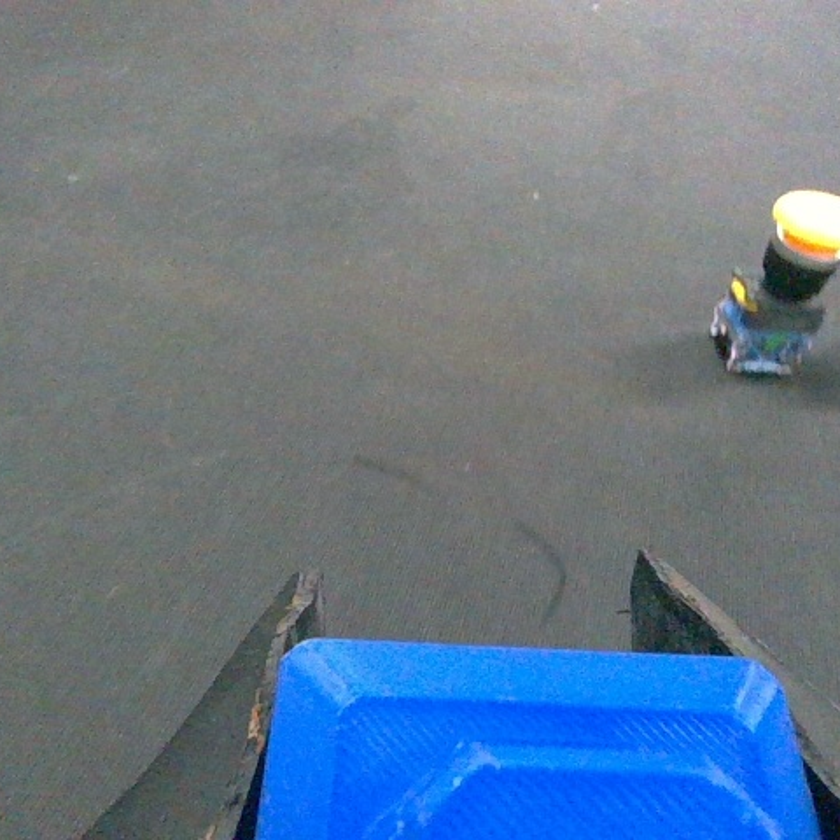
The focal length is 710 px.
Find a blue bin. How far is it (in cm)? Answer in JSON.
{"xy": [399, 739], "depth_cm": 5.9}
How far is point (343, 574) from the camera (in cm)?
24.9
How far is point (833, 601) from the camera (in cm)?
25.5
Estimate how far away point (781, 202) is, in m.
0.297
